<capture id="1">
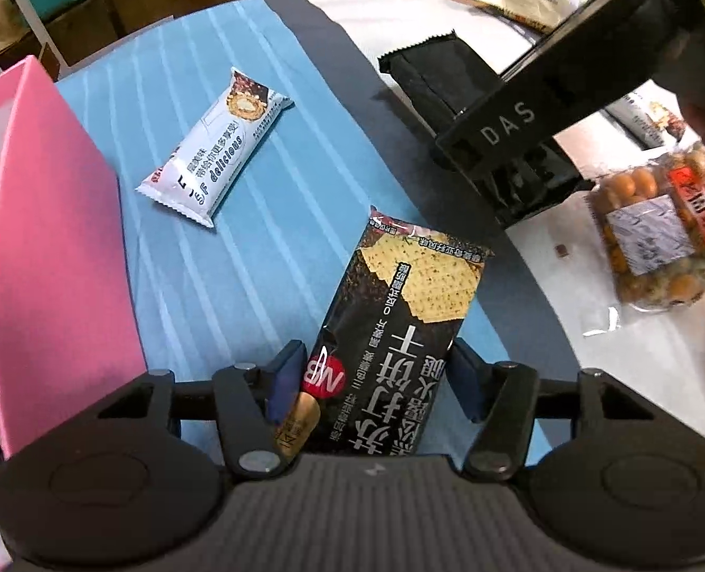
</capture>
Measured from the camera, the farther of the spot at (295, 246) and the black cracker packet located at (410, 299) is the spot at (295, 246).
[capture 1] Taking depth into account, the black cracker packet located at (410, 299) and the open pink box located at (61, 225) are 14.5 cm apart.
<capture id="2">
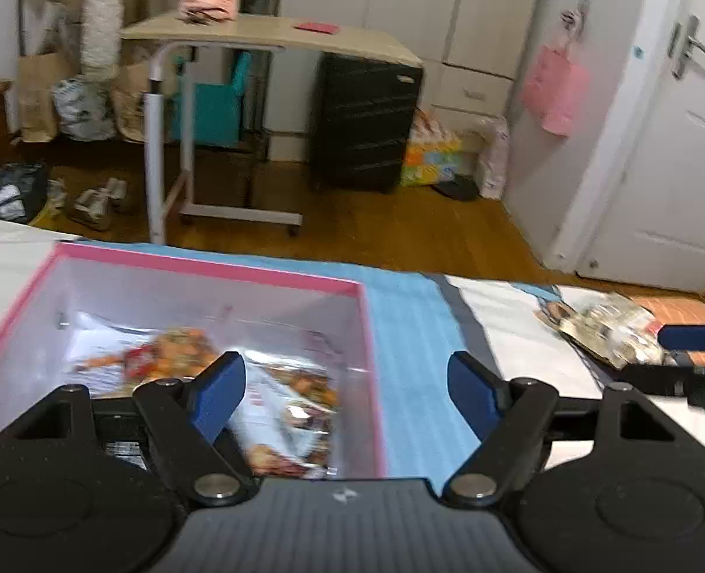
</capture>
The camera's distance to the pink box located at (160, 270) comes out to 35.8 cm.
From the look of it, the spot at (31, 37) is 109.4 cm from the camera.
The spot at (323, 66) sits 134.1 cm from the camera.
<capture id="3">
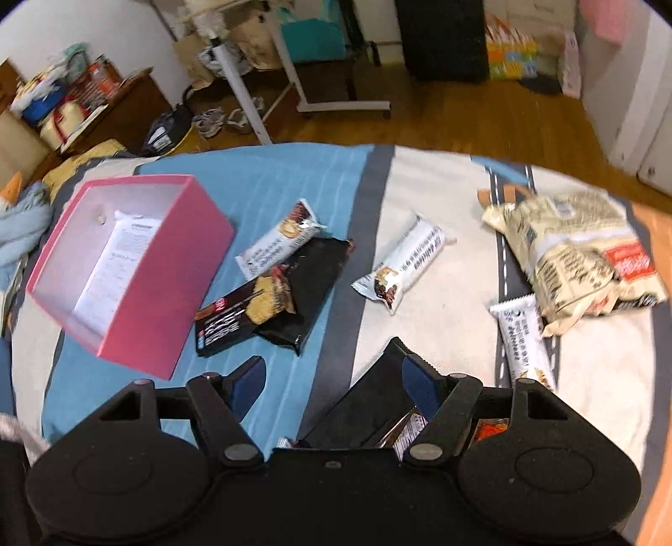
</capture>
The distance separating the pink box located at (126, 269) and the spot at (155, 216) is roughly 9.3 cm.
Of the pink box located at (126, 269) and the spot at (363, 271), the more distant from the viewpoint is the pink box located at (126, 269).
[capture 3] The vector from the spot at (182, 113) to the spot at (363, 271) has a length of 105.6 cm.
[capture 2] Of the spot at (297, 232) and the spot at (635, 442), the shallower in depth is the spot at (635, 442).
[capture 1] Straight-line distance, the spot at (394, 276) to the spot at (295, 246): 6.0 cm.
